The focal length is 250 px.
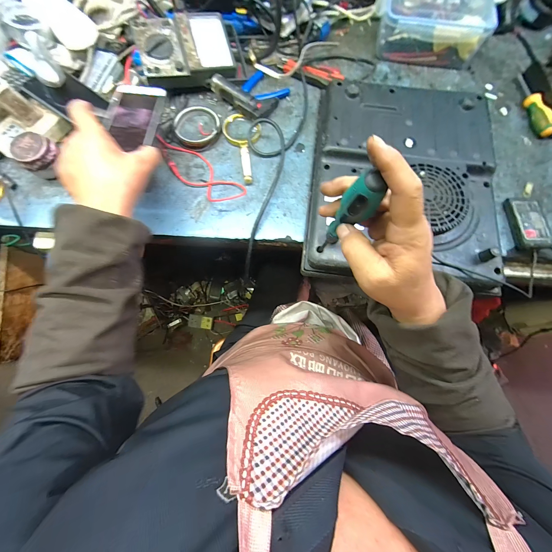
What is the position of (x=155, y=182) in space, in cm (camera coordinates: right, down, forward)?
(-21.4, -16.5, 43.5)

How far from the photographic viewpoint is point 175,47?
0.450 m

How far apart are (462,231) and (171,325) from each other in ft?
3.592

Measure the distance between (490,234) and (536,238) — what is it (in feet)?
0.317

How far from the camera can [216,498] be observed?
0.154 m

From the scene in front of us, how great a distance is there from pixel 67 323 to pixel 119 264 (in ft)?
0.268

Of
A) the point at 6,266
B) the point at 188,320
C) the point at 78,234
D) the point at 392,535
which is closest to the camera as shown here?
the point at 392,535

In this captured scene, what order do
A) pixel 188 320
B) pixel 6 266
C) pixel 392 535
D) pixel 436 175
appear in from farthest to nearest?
pixel 188 320 → pixel 6 266 → pixel 436 175 → pixel 392 535

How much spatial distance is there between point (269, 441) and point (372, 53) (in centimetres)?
72.9

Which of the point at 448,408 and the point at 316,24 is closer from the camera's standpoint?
the point at 448,408

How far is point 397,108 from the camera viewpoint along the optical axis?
0.419 m

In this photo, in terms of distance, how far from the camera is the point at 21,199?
420 millimetres

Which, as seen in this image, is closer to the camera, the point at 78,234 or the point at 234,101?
the point at 78,234

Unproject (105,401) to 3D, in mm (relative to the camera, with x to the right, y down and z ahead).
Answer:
(-174, 128, 251)

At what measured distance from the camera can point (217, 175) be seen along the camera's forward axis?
1.451ft

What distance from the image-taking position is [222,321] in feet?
3.841

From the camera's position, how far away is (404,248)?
8.22 inches

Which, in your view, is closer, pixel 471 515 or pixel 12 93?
pixel 471 515

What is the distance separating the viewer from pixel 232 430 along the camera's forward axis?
197mm

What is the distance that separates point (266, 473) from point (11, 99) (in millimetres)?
621

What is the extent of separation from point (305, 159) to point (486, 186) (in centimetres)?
29.6

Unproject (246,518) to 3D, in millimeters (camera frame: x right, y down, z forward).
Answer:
(-17, 140, 142)

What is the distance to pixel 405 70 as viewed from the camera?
51.7cm
